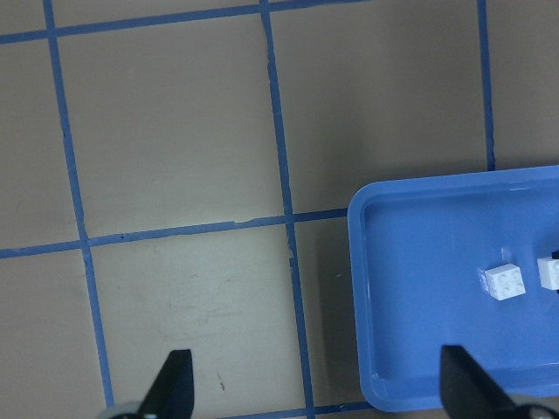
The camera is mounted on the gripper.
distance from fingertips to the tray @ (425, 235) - 0.354 metres
